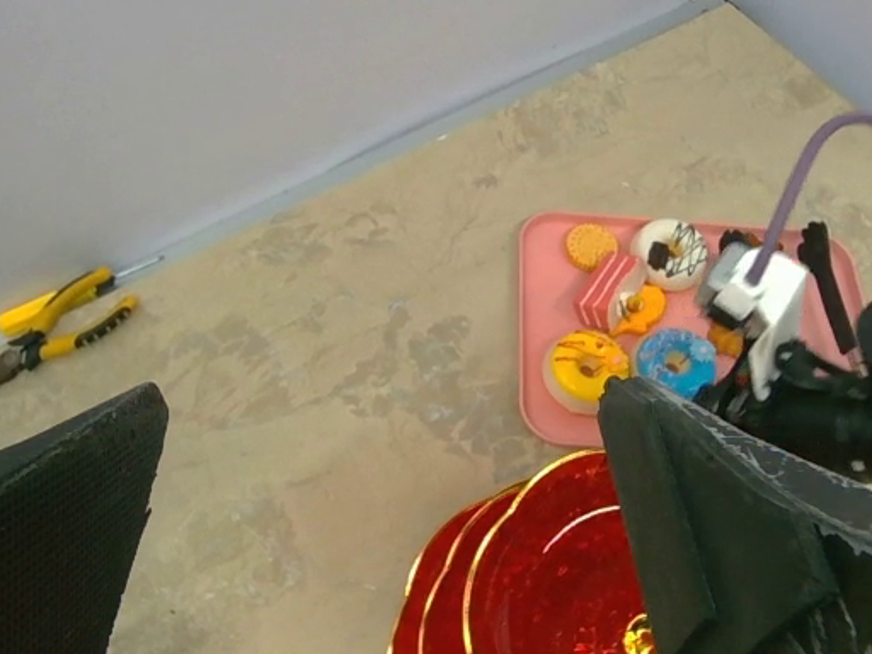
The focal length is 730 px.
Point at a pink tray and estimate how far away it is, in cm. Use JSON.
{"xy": [552, 281], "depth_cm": 65.2}
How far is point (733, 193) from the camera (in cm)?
71.3
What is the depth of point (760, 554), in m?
0.086
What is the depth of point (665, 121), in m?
0.757
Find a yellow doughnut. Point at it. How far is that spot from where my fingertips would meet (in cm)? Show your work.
Where the fingertips would meet: pixel (396, 395), depth ≈ 14.8 cm
Yellow doughnut: pixel (586, 358), depth ≈ 58.6 cm
Ahead = object depth − fingertip depth = 58.6 − 14.8 = 43.8 cm
Right of the fingertips ≈ 12.9 cm
Down from the fingertips ≈ 4.5 cm
Straight-line distance = √(ahead² + right² + down²) = √(43.8² + 12.9² + 4.5²) = 45.9 cm
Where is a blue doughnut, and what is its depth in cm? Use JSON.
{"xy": [666, 341], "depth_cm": 59.2}
